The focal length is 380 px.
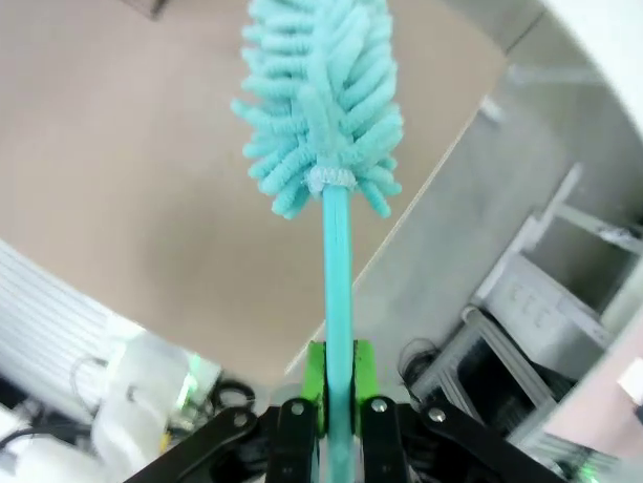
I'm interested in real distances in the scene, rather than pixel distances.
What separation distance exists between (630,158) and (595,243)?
0.39m

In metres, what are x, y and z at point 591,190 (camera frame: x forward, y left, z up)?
(1.226, -1.049, 0.206)

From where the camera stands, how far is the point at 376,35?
0.445 ft

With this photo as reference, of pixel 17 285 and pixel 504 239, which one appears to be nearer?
pixel 17 285

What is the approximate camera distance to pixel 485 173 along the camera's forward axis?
3.985 ft

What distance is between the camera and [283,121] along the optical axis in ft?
0.45

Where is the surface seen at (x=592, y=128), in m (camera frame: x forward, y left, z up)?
(1.147, -1.019, 0.431)

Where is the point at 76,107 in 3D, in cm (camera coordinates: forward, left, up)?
(35.8, 27.9, 15.6)

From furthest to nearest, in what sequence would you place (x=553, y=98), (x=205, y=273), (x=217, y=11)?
(x=553, y=98) > (x=205, y=273) > (x=217, y=11)

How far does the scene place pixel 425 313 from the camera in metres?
1.39

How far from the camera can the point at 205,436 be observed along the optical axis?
8.8cm

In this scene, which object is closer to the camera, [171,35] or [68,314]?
[171,35]

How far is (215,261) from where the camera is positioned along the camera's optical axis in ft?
1.40

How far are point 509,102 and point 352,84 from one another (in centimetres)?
124.9

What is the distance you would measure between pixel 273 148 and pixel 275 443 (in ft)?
0.34

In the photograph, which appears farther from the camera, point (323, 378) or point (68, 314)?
point (68, 314)

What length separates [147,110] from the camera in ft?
1.20

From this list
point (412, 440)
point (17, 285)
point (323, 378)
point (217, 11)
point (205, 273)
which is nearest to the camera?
point (412, 440)

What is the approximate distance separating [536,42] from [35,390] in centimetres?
176.6

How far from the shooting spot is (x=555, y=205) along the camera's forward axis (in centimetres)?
124.8

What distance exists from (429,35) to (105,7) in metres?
0.36

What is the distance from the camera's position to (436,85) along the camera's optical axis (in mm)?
391

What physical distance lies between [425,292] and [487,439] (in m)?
1.33
